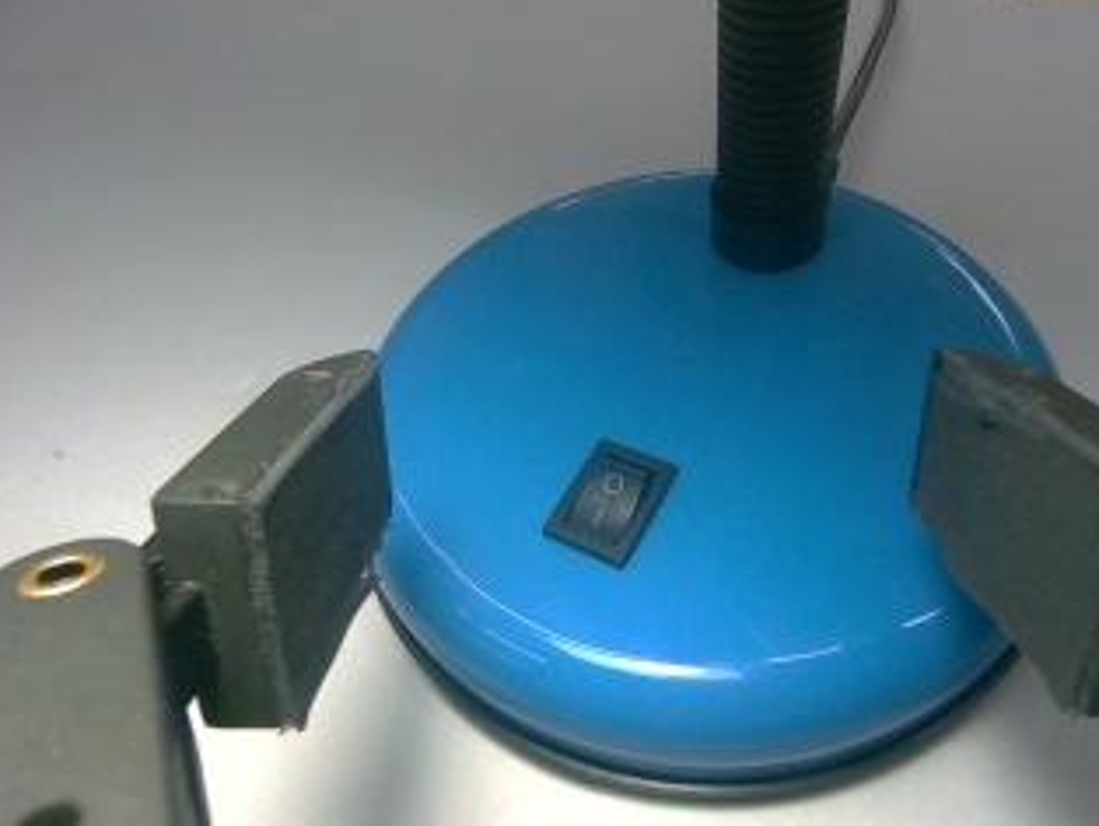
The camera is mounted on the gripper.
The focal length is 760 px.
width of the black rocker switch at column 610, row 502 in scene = 1.4 cm
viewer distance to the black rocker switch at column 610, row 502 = 12.7 cm
